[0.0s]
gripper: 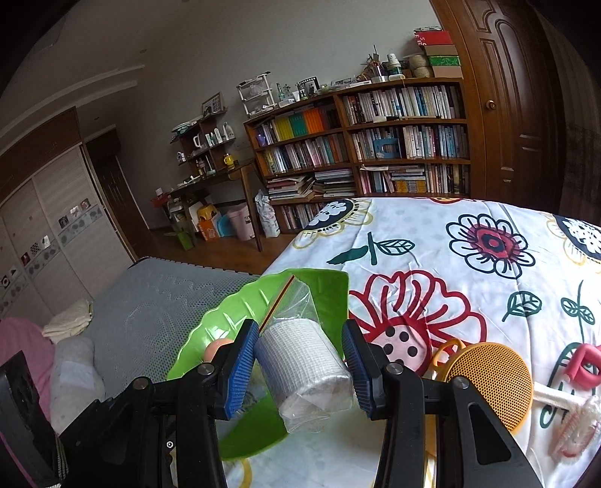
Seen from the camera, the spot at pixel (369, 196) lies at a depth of 1509mm.
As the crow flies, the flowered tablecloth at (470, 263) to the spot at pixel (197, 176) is 2656mm.
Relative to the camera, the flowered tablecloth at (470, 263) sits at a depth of 246mm.
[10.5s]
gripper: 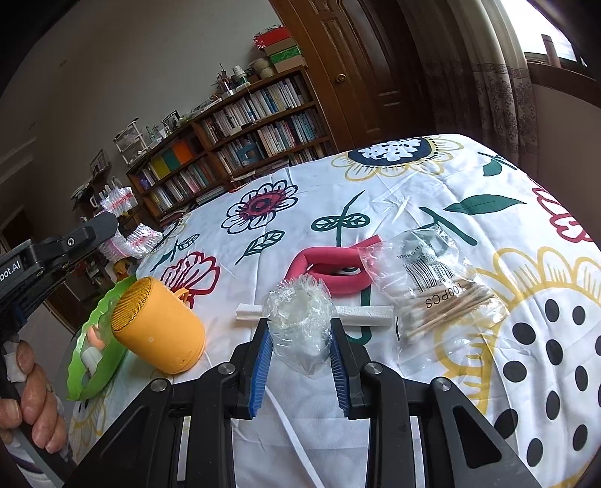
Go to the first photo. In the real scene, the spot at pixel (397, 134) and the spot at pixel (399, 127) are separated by 54mm, point to point.
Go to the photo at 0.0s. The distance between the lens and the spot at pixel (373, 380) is 72mm.
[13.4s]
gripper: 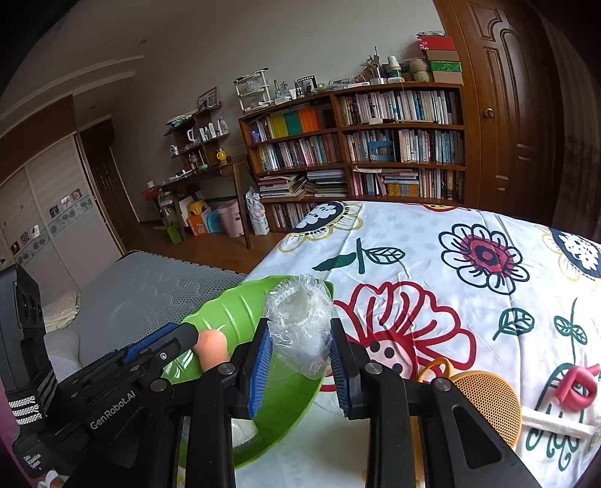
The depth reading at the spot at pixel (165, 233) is 2908mm.
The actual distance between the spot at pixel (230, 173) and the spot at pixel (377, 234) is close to 1602mm.
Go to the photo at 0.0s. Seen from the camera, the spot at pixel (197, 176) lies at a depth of 2277mm.
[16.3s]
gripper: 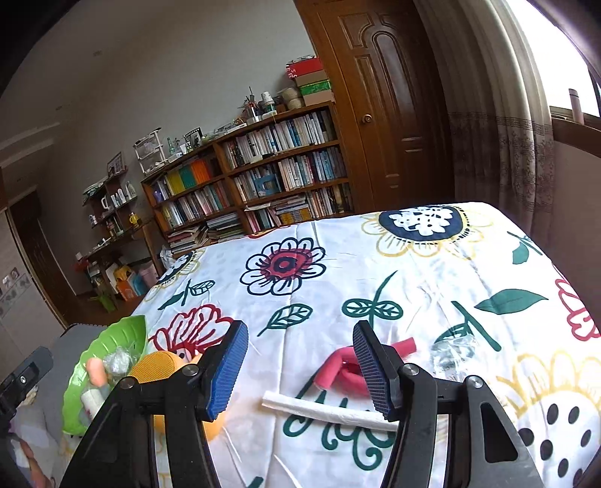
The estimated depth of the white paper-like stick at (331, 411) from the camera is 156mm.
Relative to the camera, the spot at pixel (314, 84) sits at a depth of 1098mm.
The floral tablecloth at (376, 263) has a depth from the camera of 312mm.
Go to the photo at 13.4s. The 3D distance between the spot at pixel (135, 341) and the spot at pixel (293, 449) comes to 903mm.
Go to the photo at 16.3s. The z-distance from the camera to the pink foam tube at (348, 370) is 183mm.
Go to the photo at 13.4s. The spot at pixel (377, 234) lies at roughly 357mm from the camera.
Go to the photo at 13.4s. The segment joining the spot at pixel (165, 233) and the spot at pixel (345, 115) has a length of 2844mm.
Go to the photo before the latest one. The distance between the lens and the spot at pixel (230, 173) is 1647mm.
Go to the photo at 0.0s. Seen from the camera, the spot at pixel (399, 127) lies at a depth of 1155mm.
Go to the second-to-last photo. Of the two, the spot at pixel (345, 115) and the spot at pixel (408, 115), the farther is the spot at pixel (345, 115).
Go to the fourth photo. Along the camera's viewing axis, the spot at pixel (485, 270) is 231mm out.
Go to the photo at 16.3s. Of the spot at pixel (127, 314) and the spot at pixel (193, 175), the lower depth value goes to the spot at pixel (193, 175).
